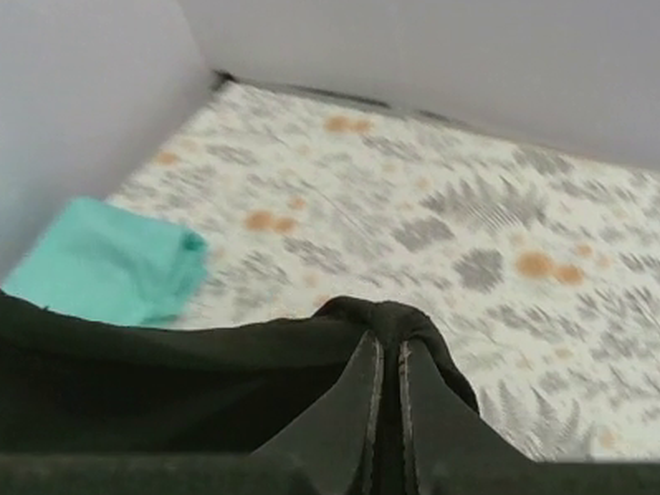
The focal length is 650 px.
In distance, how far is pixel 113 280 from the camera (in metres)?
0.813

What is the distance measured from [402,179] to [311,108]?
0.228 metres

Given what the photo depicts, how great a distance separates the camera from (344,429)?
88 millimetres

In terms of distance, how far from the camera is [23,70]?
2.852 feet

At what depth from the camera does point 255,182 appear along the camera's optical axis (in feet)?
2.989

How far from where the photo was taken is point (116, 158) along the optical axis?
3.354 feet

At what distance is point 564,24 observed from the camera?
706mm

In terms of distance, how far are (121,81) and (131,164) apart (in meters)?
0.127

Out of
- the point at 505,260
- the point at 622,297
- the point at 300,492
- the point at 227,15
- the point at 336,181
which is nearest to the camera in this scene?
the point at 300,492

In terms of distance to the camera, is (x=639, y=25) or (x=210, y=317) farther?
(x=210, y=317)

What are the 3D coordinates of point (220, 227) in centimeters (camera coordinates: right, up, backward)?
(-14.0, 2.5, -86.9)

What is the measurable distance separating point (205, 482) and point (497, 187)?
0.793 meters

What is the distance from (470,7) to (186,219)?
0.455 meters

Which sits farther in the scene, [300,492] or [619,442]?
[619,442]

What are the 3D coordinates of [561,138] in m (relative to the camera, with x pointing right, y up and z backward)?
(0.302, 0.142, -0.822)

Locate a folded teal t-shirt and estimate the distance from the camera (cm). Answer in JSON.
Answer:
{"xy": [110, 264], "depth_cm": 82.7}

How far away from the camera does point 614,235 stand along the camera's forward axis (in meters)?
0.701

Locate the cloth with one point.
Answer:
(118, 361)

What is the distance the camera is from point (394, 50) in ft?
2.923
